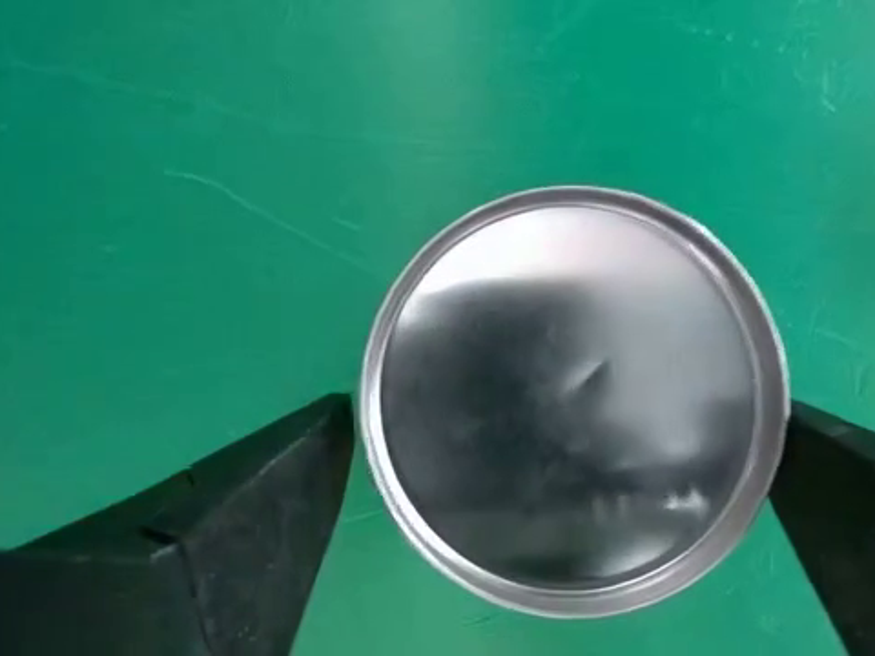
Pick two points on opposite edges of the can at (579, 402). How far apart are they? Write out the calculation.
True size ≈ 7.1 cm
Edges: (365, 360), (782, 443)
Apparent size = √((782 - 365)² + (443 - 360)²) = 425 px
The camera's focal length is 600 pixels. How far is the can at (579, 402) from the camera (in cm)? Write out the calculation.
Depth = focal length · true size / apparent size = 600 · 7.1 / 425 = 10.0 cm
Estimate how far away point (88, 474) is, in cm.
18.2
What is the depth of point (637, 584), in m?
0.10
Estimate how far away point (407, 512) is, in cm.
10.1
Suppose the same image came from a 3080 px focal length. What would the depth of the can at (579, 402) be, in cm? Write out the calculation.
Depth = focal length · true size / apparent size = 3080 · 7.1 / 425 = 51.5 cm
